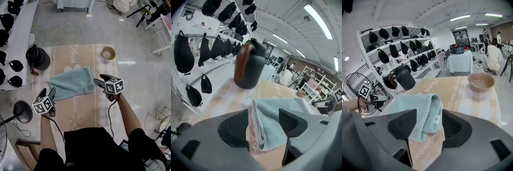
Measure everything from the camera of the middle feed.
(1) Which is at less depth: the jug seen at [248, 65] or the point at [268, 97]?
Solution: The jug seen at [248, 65], by the look of it.
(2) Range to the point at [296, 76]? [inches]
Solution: Somewhere near 156.5 inches.
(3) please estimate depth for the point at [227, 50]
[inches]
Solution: The depth is 23.2 inches.
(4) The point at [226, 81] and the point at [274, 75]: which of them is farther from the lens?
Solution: Looks like the point at [274, 75].
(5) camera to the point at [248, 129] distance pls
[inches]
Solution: Around 5.0 inches.
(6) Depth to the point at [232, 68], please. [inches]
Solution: Somewhere near 63.4 inches.
